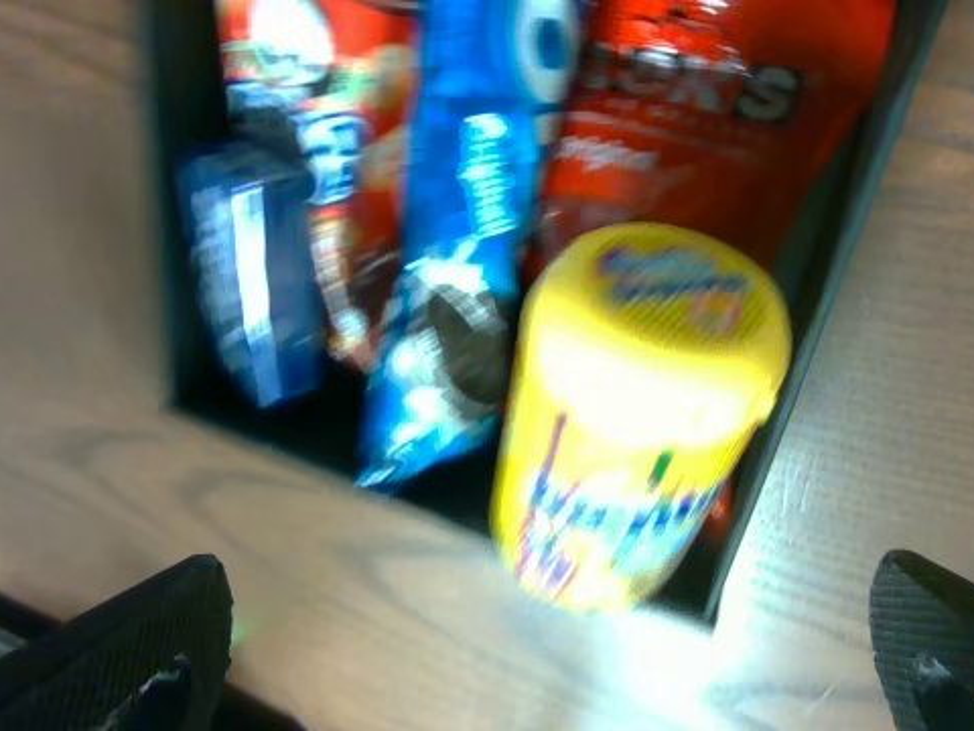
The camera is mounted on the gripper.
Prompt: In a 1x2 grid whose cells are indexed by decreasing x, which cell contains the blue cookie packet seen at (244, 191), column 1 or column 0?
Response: Column 1

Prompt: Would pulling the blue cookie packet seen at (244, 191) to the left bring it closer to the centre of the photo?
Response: No

